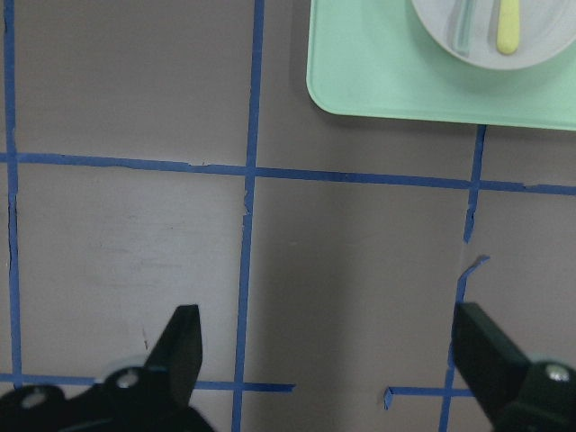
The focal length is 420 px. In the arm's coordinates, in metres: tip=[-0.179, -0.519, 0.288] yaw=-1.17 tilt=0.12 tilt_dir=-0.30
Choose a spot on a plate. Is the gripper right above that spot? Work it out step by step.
Plate: at (546, 20)
Where the gripper would land: (291, 220)
Offset right in the picture ≈ 0.260 m
Offset up in the picture ≈ 0.201 m
Picture right, in the arm's axes = (cos(yaw), sin(yaw)) = (cos(-1.17), sin(-1.17)) = (0.390, -0.921)
Picture up, in the arm's axes = (-sin(yaw), cos(yaw)) = (0.921, 0.390)
Move = offset right × picture right + offset up × picture up = 0.260 × (0.390, -0.921) + 0.201 × (0.921, 0.390) = (0.287, -0.161) m
Goal = tip + move = (-0.179, -0.519) + (0.287, -0.161) = (0.108, -0.680) m
Length of the move = √(0.287² + (-0.161)²) = 0.329 m
Lined up (within 0.02 m)? 0.329 ≥ 0.02, so no
